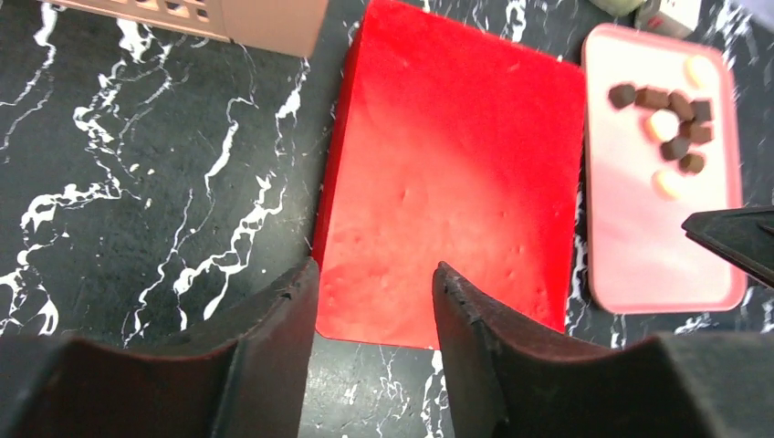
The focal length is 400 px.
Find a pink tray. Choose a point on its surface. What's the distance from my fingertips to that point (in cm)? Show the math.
Where the fingertips would meet: at (373, 269), depth ~ 14.9 cm
Pink tray: at (656, 274), depth ~ 42.7 cm
Ahead = object depth - fingertip depth = 42.7 - 14.9 = 27.8 cm
Right of the fingertips ~ 30.6 cm
Down from the fingertips ~ 3.9 cm
Total distance = sqrt(ahead**2 + right**2 + down**2) = sqrt(27.8**2 + 30.6**2 + 3.9**2) = 41.5 cm
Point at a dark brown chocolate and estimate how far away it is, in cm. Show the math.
Location: (681, 107)
Edge pixels: (669, 94), (693, 118)
Size in pixels = sqrt((693 - 669)**2 + (118 - 94)**2) = 34 px
Actual size ~ 3.9 cm
Distance from the camera = focal length * actual size / size in pixels = 400 * 3.9 / 34 = 45.9 cm
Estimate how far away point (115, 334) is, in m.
0.279
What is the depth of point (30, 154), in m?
0.272
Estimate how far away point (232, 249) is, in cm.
30.6
